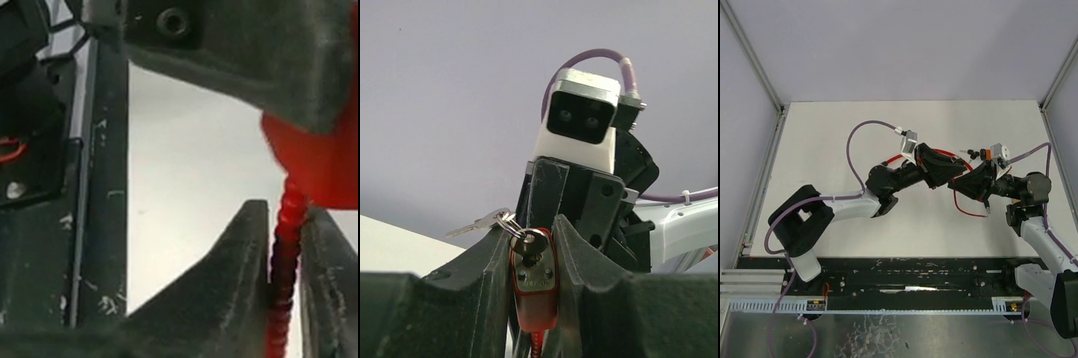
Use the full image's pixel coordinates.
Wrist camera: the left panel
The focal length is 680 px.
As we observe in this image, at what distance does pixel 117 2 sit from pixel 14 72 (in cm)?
45.1

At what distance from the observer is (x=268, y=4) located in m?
0.087

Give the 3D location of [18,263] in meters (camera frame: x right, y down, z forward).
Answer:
(-0.116, 0.061, 0.529)

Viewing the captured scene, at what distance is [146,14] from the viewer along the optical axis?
130 millimetres

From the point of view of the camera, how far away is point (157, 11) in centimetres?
13.0

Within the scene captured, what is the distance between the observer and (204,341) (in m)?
0.076

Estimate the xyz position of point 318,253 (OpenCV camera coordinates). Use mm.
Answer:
(23, 12, 112)

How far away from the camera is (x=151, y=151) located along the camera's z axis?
0.579m

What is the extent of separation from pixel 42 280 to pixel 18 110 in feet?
0.535

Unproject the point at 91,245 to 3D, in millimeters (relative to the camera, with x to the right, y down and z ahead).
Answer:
(-64, 50, 536)

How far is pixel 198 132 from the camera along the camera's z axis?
581 millimetres

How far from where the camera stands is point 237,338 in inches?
3.09

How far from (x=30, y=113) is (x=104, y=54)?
5.27 inches

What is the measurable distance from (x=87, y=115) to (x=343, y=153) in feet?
1.873

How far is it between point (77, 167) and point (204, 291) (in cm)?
50.5

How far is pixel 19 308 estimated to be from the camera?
0.500 metres

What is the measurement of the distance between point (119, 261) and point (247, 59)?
0.432 meters

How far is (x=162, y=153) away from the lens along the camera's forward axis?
1.883 feet
